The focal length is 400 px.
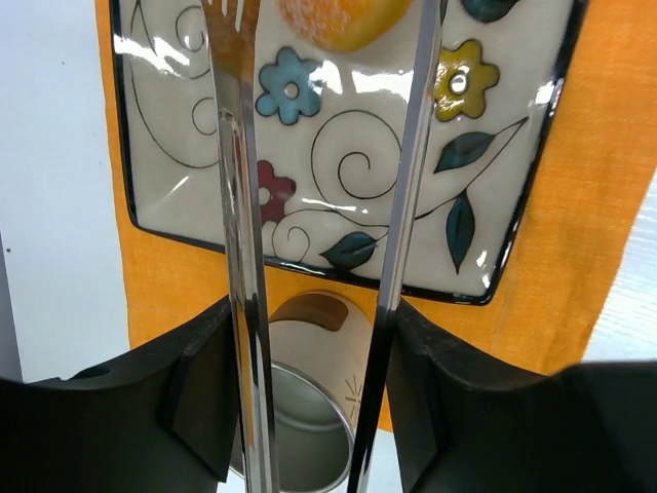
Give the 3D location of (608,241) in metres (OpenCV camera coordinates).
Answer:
(0.127, -0.005, 0.183)

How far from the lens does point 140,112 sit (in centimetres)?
22.0

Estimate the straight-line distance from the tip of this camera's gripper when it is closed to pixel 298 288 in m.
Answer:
0.08

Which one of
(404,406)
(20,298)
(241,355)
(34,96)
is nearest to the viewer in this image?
(404,406)

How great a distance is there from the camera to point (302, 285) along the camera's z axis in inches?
9.09

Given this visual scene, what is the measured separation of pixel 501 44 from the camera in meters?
0.16

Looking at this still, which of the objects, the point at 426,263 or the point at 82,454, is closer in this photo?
the point at 82,454

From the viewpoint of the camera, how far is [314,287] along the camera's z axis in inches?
9.06

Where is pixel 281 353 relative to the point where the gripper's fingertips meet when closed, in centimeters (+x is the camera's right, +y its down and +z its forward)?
(-1.6, 2.8, 2.6)

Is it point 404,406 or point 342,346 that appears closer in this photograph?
point 404,406

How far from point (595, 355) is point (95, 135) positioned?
31.5 centimetres

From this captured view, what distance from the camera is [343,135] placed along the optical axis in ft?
0.65

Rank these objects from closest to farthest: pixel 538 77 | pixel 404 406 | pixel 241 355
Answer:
pixel 404 406 → pixel 241 355 → pixel 538 77

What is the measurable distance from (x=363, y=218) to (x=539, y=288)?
0.09 metres

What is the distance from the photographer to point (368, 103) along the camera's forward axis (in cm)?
18.9

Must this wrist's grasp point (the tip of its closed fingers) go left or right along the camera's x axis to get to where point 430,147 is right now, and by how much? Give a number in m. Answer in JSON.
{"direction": "right", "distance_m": 0.052}

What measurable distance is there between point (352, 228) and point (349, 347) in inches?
2.37

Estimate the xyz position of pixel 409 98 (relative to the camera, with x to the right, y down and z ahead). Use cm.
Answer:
(3.5, -7.0, 18.2)

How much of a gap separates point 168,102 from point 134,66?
0.03 metres

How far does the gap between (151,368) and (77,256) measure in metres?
0.26

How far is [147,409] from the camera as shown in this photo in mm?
67

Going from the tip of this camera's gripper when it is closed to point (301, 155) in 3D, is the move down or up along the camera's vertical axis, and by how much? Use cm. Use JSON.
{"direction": "up", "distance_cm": 6.6}

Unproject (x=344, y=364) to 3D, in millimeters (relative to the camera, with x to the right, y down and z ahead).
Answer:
(6, 52, 187)

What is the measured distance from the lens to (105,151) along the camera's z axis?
0.25 metres

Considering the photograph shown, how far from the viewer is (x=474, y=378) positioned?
0.222ft

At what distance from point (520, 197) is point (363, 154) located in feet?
0.25

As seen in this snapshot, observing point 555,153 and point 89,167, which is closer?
point 555,153
